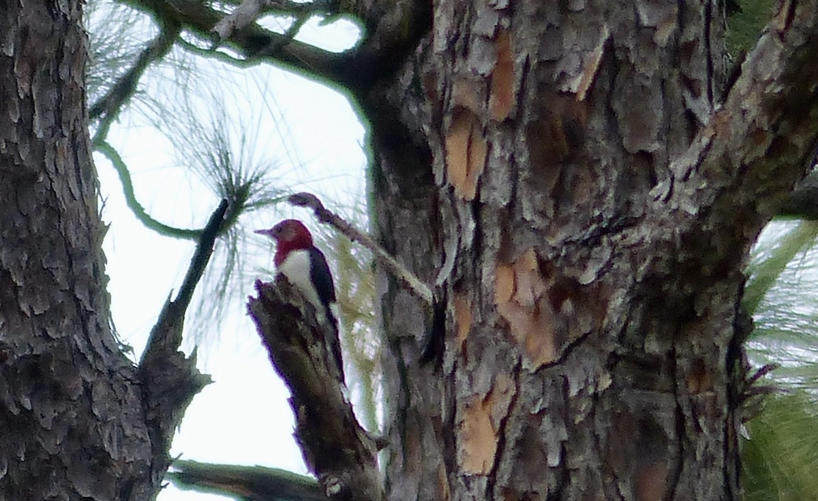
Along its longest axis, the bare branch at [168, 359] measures 0.32m.
